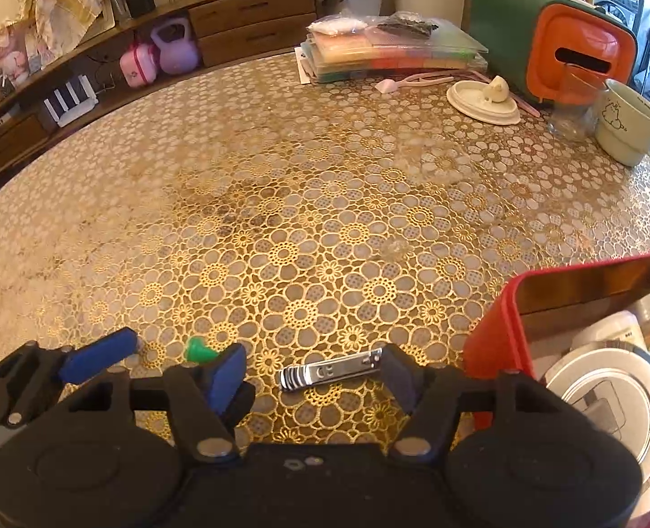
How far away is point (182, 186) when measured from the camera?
271mm

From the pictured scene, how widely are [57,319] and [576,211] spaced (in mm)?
439

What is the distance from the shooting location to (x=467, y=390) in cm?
7.9

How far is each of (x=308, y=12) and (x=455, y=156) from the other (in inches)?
49.83

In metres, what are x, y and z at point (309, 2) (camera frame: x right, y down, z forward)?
(-0.054, -1.068, 1.059)

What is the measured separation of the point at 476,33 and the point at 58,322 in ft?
1.795

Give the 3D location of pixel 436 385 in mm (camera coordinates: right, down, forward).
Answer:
(30, 32, 81)

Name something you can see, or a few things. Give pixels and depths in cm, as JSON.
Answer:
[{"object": "pawn", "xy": [198, 351], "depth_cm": 17.3}, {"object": "silver nail clipper", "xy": [329, 371], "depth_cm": 16.9}, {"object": "red box", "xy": [493, 325], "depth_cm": 13.1}]

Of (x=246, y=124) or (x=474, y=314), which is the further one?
(x=246, y=124)

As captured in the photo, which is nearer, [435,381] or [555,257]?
[435,381]

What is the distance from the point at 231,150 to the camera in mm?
293

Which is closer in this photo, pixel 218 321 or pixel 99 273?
pixel 218 321

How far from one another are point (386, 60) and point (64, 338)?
414 millimetres

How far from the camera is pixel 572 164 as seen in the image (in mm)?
255

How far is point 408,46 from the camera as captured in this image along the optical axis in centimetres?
30.5

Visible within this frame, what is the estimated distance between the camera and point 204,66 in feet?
3.880

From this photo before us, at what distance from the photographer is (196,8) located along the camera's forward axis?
962 mm

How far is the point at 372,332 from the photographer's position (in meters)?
0.185
